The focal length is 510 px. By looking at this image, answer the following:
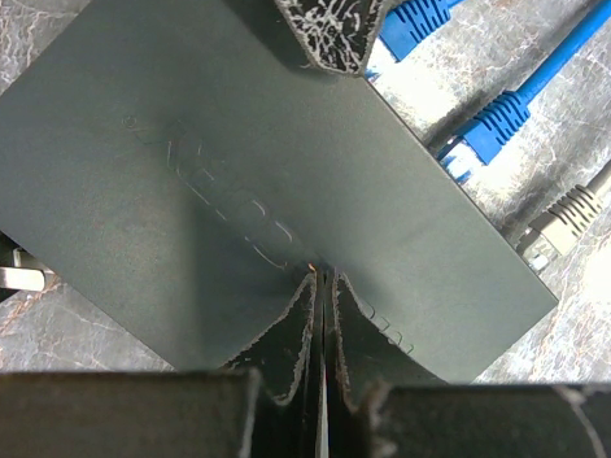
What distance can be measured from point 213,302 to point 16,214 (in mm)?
57

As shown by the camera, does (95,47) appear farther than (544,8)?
No

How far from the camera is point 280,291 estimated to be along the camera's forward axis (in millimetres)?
151

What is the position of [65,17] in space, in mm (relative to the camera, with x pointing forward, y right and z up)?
(150, -70, 62)

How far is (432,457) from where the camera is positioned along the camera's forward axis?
0.105ft

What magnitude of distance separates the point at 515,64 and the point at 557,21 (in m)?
0.020

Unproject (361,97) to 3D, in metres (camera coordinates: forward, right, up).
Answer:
(0.138, 0.015, 0.036)

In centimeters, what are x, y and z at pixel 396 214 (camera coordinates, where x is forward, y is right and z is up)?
(14.8, 2.7, 0.4)

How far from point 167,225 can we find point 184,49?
0.153 feet

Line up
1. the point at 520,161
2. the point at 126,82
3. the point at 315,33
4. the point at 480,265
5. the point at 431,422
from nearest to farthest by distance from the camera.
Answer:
the point at 431,422 < the point at 315,33 < the point at 126,82 < the point at 480,265 < the point at 520,161

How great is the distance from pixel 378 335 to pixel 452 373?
2.99 inches

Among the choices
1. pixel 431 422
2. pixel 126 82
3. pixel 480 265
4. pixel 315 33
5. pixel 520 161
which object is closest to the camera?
pixel 431 422

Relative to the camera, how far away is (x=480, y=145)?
0.517 feet

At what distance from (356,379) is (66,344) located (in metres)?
0.132

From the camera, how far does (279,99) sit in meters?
0.137

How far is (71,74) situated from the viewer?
0.130 m

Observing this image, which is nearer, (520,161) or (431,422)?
(431,422)

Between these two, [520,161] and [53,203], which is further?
[520,161]

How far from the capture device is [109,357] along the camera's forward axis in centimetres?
17.8

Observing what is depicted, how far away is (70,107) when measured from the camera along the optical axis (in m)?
0.132

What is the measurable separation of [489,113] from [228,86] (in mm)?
82

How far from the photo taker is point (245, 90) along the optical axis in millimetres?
135

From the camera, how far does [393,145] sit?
143 millimetres
